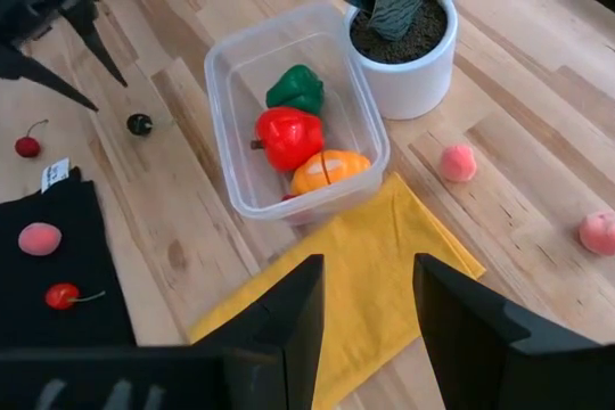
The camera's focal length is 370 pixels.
Which vertical line of a 3x3 composition grid lies farther from the red cherry at column 62, row 295: left or right? right
Which side edge, left or right, would the pink ball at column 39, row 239 leave the frame through if it took the shortest horizontal path out? left
Which direction, left or right, do you sweep the red cherry at column 62, row 295 to get it farther from the gripper, as the camera sees it? left
